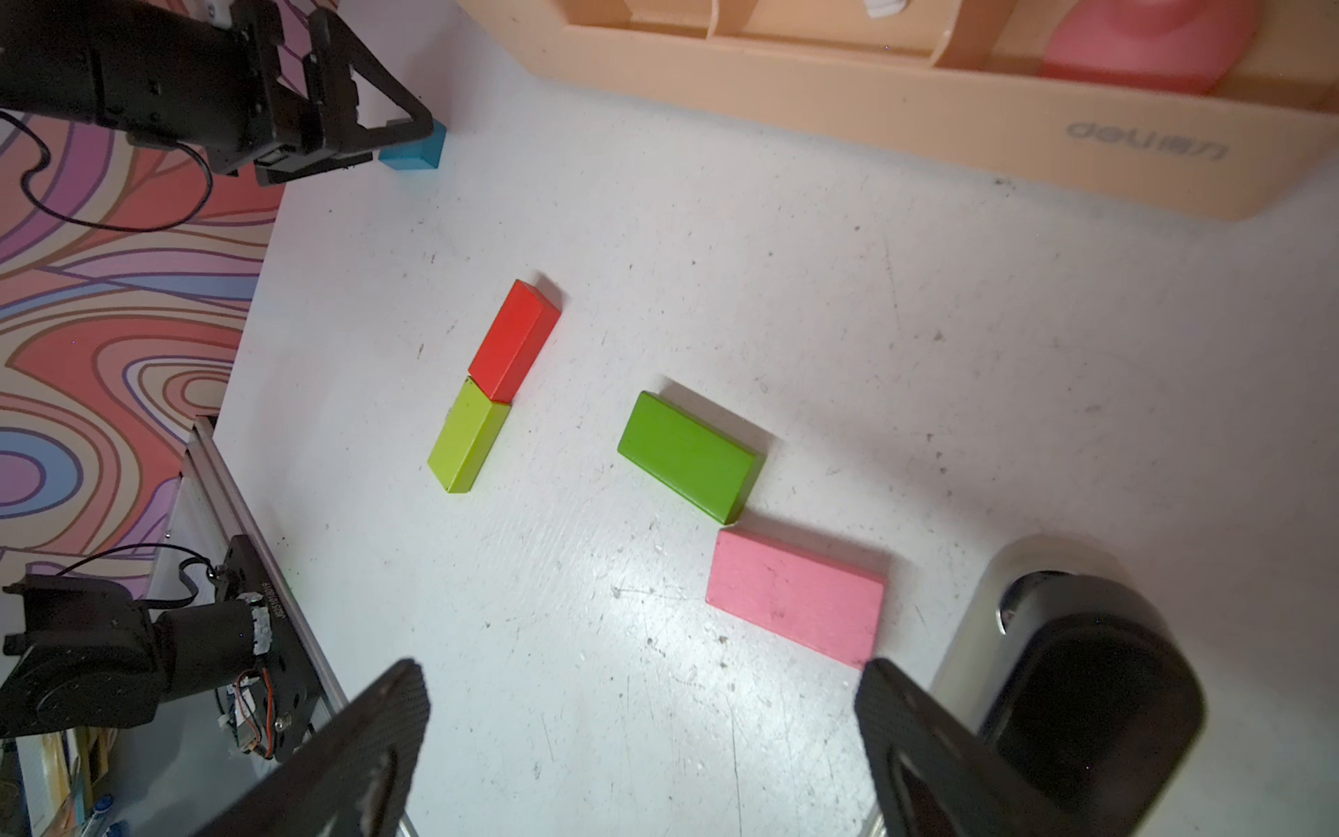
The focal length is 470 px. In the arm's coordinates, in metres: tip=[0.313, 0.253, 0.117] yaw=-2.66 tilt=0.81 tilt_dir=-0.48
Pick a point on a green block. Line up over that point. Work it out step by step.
Green block: at (671, 446)
Going straight down, the gripper lands at: (779, 606)
Error right in the picture ≈ -0.044 m
Error up in the picture ≈ 0.057 m
Picture right, in the arm's axes = (cos(yaw), sin(yaw)) = (cos(-2.66), sin(-2.66)) = (-0.886, -0.463)
Picture up, in the arm's axes = (-sin(yaw), cos(yaw)) = (0.463, -0.886)
Move = error right × picture right + error up × picture up = -0.044 × (-0.886, -0.463) + 0.057 × (0.463, -0.886) = (0.065, -0.030) m
Target = tip + move = (0.313, 0.253) + (0.065, -0.030) = (0.378, 0.223) m
Distance to move = √(0.065² + (-0.030)²) = 0.072 m
Lined up already (within 0.02 m)? 0.072 ≥ 0.02, so no
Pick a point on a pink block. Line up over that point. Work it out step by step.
Pink block: at (806, 597)
Going straight down, the gripper lands at: (779, 606)
Error right in the picture ≈ 0.010 m
Error up in the picture ≈ 0.004 m
Picture right, in the arm's axes = (cos(yaw), sin(yaw)) = (cos(-2.66), sin(-2.66)) = (-0.886, -0.463)
Picture up, in the arm's axes = (-sin(yaw), cos(yaw)) = (0.463, -0.886)
Move = error right × picture right + error up × picture up = 0.010 × (-0.886, -0.463) + 0.004 × (0.463, -0.886) = (-0.007, -0.008) m
Target = tip + move = (0.313, 0.253) + (-0.007, -0.008) = (0.306, 0.245) m
Distance to move = √((-0.007)² + (-0.008)²) = 0.011 m
Lined up already (within 0.02 m)? 0.011 < 0.02, so yes
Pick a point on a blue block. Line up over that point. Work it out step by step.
Blue block: at (415, 155)
Going straight down, the gripper lands at: (779, 606)
Error right in the picture ≈ -0.242 m
Error up in the picture ≈ 0.258 m
Picture right, in the arm's axes = (cos(yaw), sin(yaw)) = (cos(-2.66), sin(-2.66)) = (-0.886, -0.463)
Picture up, in the arm's axes = (-sin(yaw), cos(yaw)) = (0.463, -0.886)
Move = error right × picture right + error up × picture up = -0.242 × (-0.886, -0.463) + 0.258 × (0.463, -0.886) = (0.334, -0.117) m
Target = tip + move = (0.313, 0.253) + (0.334, -0.117) = (0.647, 0.136) m
Distance to move = √(0.334² + (-0.117)²) = 0.354 m
Lined up already (within 0.02 m)? 0.354 ≥ 0.02, so no
